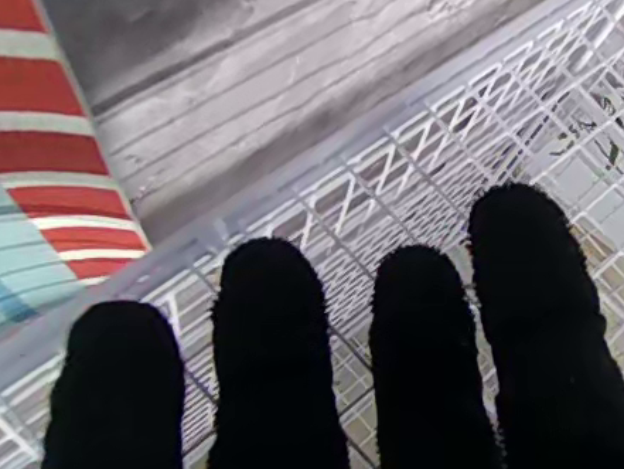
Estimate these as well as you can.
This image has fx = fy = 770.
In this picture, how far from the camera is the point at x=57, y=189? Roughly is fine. About 6 inches from the camera.
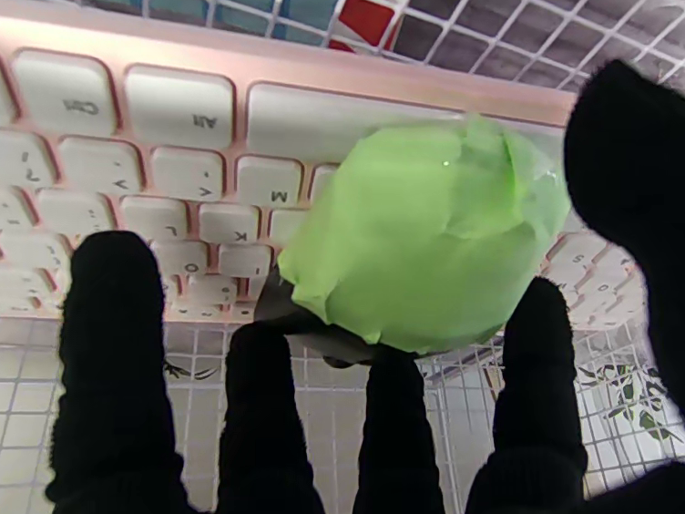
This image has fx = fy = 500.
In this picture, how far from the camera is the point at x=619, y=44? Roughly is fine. About 6 inches from the camera.
